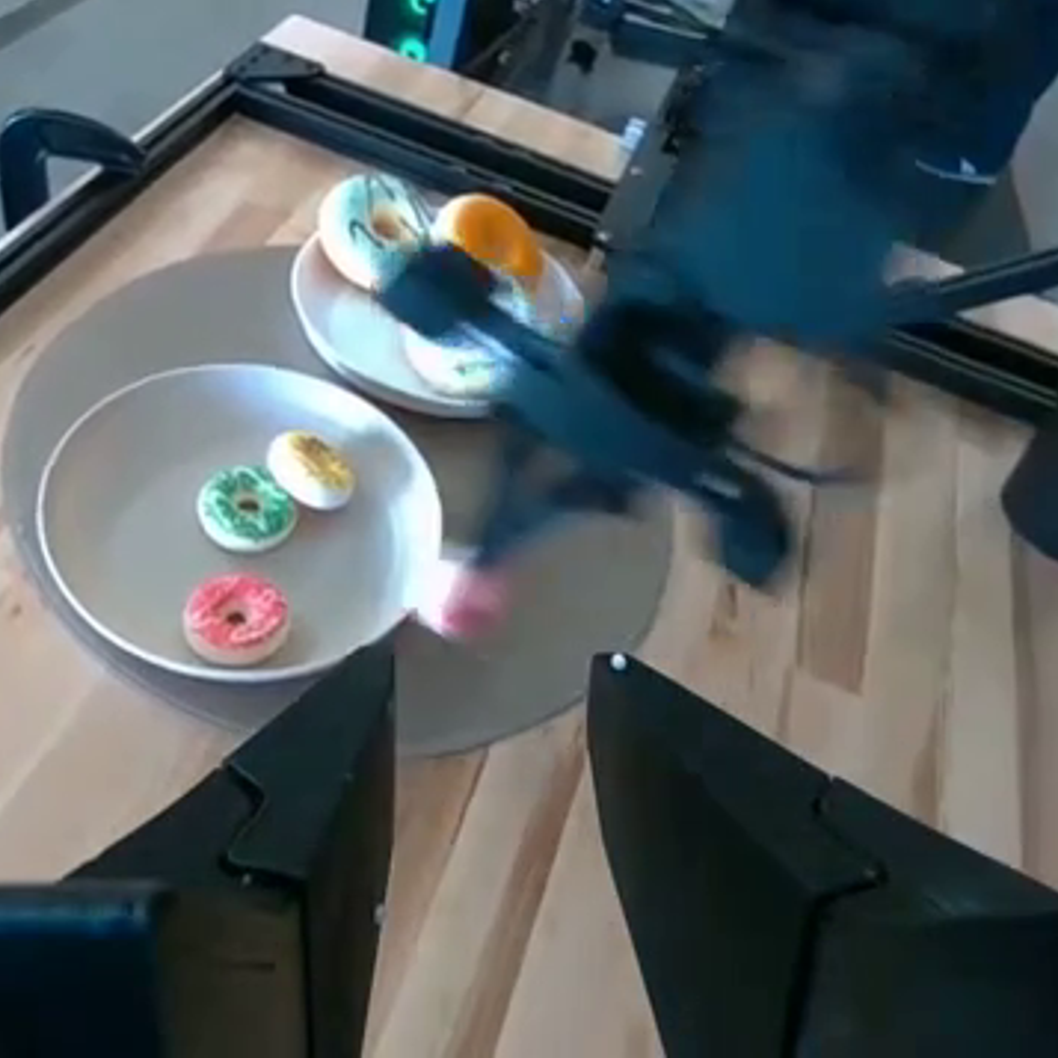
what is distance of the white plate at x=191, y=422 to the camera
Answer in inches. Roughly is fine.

21in.

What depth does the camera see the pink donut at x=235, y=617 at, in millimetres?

451mm.

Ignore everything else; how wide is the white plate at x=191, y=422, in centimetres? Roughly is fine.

20cm.

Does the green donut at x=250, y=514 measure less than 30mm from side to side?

Nope.

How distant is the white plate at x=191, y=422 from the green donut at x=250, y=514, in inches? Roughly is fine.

3in.

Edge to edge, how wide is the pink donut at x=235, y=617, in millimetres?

48mm.

